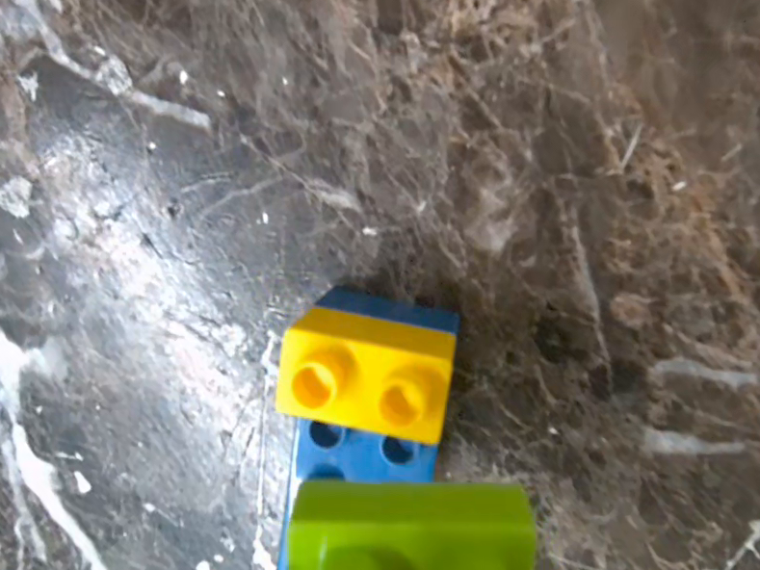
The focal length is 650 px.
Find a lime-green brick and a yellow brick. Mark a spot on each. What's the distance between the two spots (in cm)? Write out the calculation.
Lime-green brick: at (408, 560), depth ≈ 8.2 cm
Yellow brick: at (364, 372), depth ≈ 12.0 cm
Gap in the image plane ≈ 1.9 cm
Depth gap = 12.0 - 8.2 = 3.8 cm
Total distance = √(gap in the image plane² + depth gap²) = √(1.9² + 3.8²) = 4.2 cm
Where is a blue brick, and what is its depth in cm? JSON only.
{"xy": [338, 452], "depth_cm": 14.0}
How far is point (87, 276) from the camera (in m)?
0.164
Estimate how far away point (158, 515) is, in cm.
17.4
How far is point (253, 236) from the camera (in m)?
0.158
